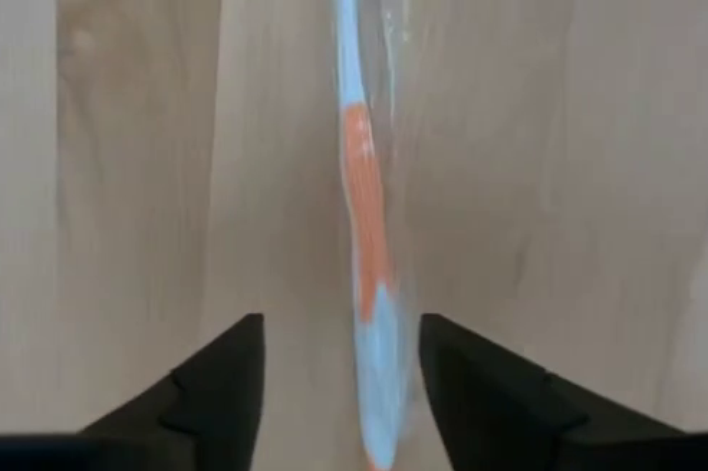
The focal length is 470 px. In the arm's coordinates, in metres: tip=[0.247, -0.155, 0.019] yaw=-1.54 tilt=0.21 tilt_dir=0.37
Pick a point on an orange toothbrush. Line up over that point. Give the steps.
Orange toothbrush: at (366, 310)
Going straight down, the gripper lands at: (346, 299)
Offset right in the picture ≈ 0.006 m
Offset up in the picture ≈ -0.004 m
Picture right, in the arm's axes = (cos(yaw), sin(yaw)) = (cos(-1.54), sin(-1.54)) = (0.031, -1.000)
Picture up, in the arm's axes = (-sin(yaw), cos(yaw)) = (1.000, 0.031)
Move = offset right × picture right + offset up × picture up = 0.006 × (0.031, -1.000) + (-0.004) × (1.000, 0.031) = (-0.004, -0.006) m
Goal = tip + move = (0.247, -0.155) + (-0.004, -0.006) = (0.243, -0.161) m
Distance to move = √((-0.004)² + (-0.006)²) = 0.007 m
Lined up before the move (within 0.02 m)? 0.007 < 0.02, so yes
